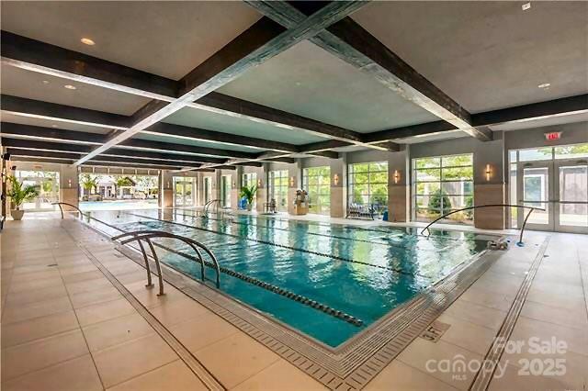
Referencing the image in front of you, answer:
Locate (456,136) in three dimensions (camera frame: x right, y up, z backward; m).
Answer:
(5.27, 1.93, -8.82)

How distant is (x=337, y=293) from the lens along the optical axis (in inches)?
136

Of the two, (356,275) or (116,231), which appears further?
(116,231)

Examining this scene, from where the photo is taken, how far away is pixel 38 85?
462 cm

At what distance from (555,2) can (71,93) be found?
7035 millimetres

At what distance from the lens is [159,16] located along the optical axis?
281 cm

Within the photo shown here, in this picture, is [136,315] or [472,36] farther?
[472,36]

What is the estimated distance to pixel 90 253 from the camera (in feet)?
16.4

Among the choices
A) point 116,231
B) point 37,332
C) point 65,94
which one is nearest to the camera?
point 37,332

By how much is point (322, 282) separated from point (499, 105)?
212 inches

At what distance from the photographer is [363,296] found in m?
3.33

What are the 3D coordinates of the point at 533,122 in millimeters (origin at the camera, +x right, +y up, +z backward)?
(6312, 1926, -7156)

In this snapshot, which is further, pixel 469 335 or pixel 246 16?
pixel 246 16

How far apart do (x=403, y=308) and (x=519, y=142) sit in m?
8.26

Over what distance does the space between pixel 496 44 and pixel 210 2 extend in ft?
11.1

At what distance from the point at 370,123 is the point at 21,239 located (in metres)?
9.10

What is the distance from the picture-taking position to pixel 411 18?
2.86 metres

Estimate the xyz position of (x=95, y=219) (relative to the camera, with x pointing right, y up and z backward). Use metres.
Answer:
(-8.17, -1.00, -11.15)

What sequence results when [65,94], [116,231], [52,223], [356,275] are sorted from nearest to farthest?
[356,275]
[65,94]
[116,231]
[52,223]

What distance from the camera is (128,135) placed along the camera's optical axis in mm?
7168

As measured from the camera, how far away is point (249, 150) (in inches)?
475

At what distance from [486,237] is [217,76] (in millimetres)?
7425

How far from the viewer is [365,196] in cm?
1234
